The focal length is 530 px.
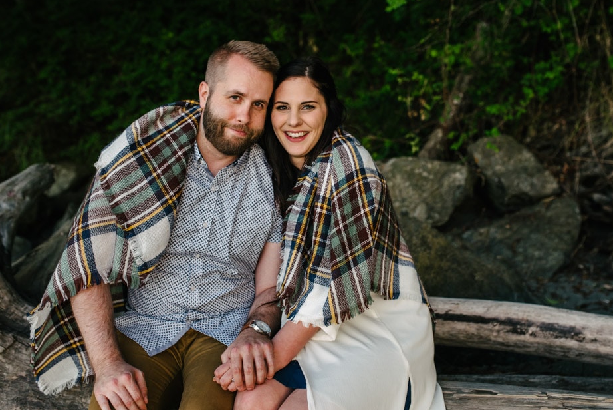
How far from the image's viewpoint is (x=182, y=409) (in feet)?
6.90

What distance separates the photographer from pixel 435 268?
377 centimetres

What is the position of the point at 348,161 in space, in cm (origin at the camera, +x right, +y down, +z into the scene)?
(19, -20, 238)

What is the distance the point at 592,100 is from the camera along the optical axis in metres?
5.24

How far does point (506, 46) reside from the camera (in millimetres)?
5119

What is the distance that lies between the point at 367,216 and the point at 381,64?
3966 millimetres

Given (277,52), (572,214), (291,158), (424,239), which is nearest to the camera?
(291,158)

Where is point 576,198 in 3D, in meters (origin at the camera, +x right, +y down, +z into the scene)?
(2.60, -0.06, 5.06)

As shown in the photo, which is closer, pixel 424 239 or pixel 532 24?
pixel 424 239

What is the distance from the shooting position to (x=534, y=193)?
5021mm

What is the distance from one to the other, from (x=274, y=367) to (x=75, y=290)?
908mm

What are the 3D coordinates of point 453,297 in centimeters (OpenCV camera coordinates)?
(102, 64, 366)

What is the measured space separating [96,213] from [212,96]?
78cm

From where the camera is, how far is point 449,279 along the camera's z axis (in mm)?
3716

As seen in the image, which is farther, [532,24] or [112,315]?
[532,24]

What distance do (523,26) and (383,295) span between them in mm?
3925

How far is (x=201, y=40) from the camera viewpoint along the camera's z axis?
6.41 meters

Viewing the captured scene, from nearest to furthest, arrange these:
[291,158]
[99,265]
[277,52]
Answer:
[99,265] → [291,158] → [277,52]

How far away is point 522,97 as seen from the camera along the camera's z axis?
5387mm

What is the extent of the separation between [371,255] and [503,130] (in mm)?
3800

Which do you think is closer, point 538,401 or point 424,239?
point 538,401

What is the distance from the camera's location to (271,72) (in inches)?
101

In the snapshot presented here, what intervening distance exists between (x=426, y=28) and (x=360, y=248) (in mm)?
3979
